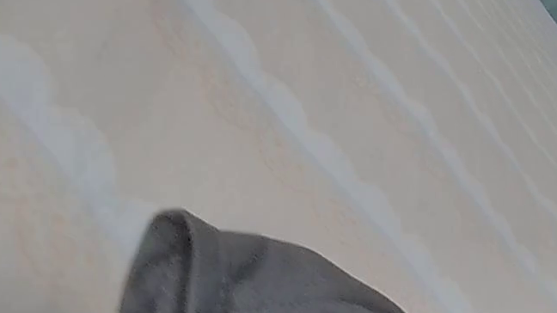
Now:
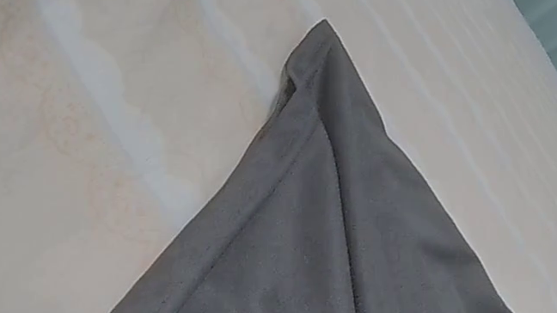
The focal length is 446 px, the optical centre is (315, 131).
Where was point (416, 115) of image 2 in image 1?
[377, 129]
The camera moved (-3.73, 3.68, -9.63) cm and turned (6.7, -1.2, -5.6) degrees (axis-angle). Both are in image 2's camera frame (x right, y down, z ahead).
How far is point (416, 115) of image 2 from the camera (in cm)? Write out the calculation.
In image 1: (377, 129)
Lens distortion: small
Corrected for the turn = (377, 129) rotated by (-6.7, 1.2, 5.6) degrees = (384, 188)
Parallax in y = 188 - 115 = 73 px
Pixels from centre = 188 - 131 = 57 px
Depth = (focal length × move down - pixels from centre × move ahead) / parallax = (446 × 3.68 - 57 × (-9.63)) / 73 = (1641.28 - (-548.91)) / 73 = 2190.19 / 73 = 30.0 cm
